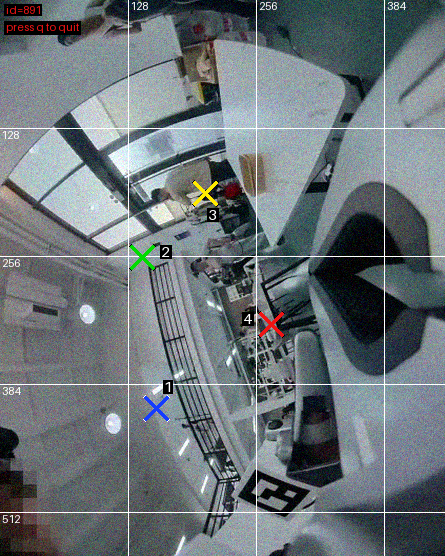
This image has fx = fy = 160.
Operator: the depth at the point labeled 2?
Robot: 4.80 meters
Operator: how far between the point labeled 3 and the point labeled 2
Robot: 2.94 meters
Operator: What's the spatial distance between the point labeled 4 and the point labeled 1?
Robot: 5.27 meters
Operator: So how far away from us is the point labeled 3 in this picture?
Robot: 3.20 meters
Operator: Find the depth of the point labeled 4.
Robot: 1.85 meters
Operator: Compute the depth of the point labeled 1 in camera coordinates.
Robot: 4.29 meters
